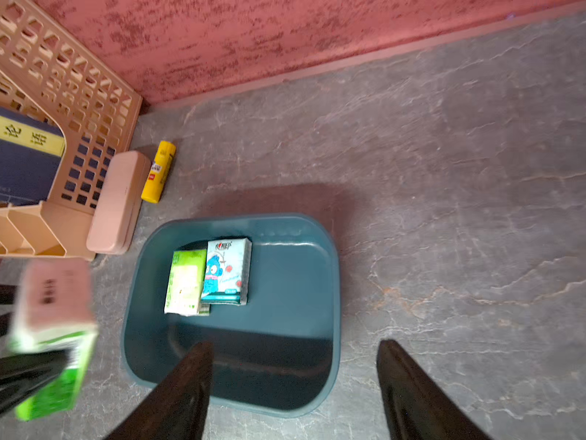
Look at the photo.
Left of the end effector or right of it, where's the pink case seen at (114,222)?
left

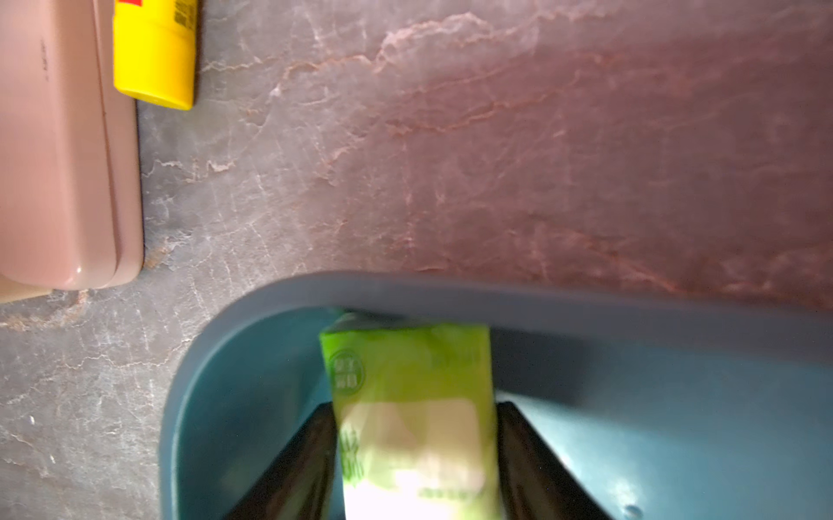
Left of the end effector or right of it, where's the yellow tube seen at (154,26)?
left

